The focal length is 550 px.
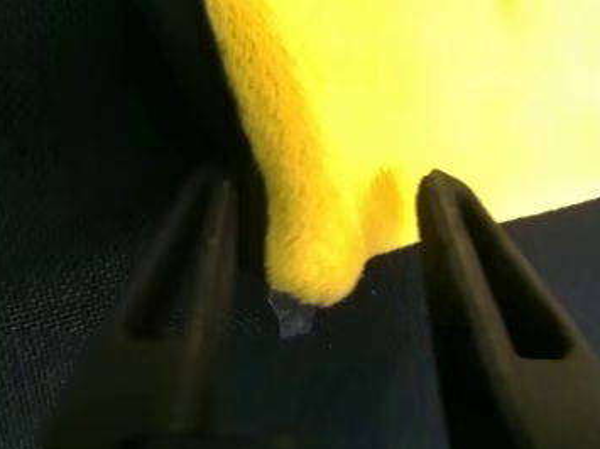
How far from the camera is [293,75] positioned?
13.0 centimetres

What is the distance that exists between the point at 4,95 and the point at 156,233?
0.139ft

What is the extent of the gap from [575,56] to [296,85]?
0.358 feet

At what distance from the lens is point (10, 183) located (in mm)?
104

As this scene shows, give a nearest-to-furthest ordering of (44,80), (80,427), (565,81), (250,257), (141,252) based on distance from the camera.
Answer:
1. (80,427)
2. (44,80)
3. (141,252)
4. (250,257)
5. (565,81)

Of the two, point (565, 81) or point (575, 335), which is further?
point (565, 81)

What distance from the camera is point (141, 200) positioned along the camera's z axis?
12.0 cm

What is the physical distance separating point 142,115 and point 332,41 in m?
0.052

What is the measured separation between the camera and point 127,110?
113 mm

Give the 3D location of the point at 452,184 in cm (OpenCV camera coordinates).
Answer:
(3.4, -0.9, 12.5)

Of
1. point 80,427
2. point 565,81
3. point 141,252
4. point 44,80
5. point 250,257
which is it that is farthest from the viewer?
point 565,81

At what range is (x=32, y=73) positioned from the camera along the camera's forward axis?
101 millimetres

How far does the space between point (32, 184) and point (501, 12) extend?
138 mm

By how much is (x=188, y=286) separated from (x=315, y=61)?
0.066m

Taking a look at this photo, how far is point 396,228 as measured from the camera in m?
0.160

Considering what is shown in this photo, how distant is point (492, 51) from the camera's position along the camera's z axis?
16.7 centimetres

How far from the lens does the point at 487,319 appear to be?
0.091 metres

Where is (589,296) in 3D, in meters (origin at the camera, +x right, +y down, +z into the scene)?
(0.122, 0.031, 0.238)

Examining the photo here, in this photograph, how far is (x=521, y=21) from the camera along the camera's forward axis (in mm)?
170

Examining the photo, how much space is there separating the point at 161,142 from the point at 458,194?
0.066 m

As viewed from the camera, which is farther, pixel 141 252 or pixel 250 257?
pixel 250 257

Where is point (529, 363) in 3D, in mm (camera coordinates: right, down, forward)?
(35, 21, 85)
